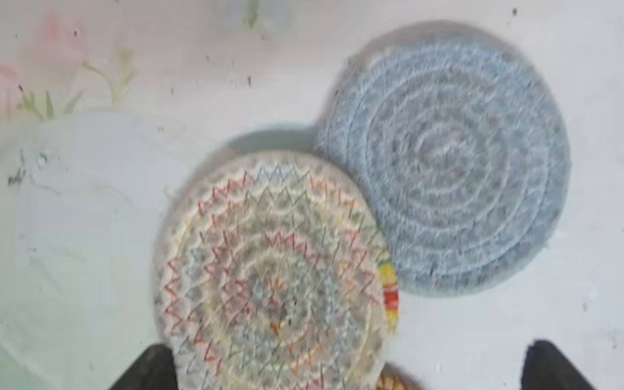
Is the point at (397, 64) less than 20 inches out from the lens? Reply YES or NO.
YES
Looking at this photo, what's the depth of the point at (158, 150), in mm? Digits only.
233
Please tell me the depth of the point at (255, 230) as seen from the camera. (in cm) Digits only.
22
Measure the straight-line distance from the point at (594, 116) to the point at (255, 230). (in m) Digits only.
0.15
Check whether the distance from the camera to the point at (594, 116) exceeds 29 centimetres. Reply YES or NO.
NO
